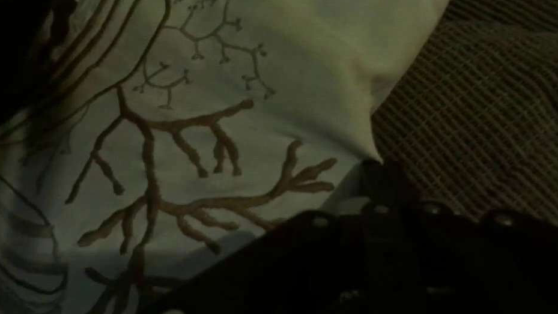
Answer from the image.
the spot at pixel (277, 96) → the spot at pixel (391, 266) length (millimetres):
97
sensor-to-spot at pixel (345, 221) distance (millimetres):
128
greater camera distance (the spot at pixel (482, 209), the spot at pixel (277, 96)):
spot at pixel (482, 209)
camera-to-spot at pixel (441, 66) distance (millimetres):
256
